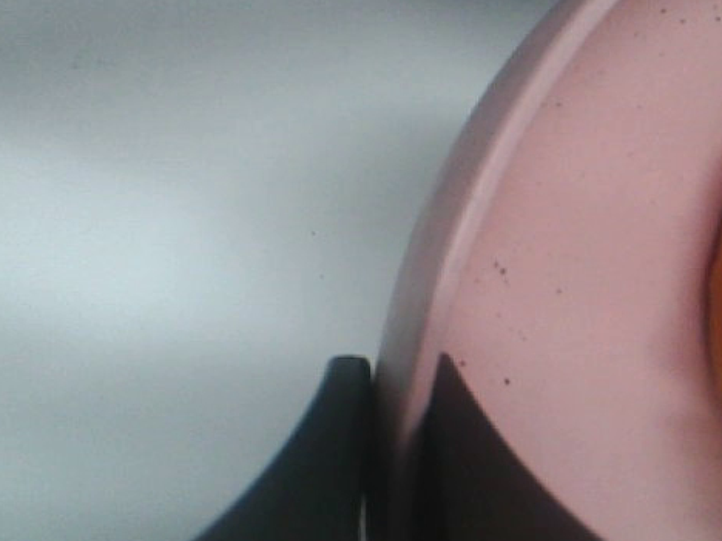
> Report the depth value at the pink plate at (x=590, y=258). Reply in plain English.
5.2 inches or so.
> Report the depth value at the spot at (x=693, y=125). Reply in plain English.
5.3 inches or so.
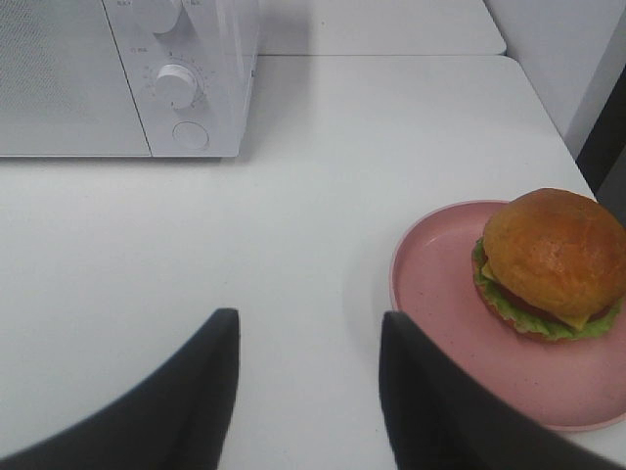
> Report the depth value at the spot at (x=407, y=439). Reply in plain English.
3.8 inches or so.
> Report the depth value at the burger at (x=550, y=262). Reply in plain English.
13.2 inches or so.
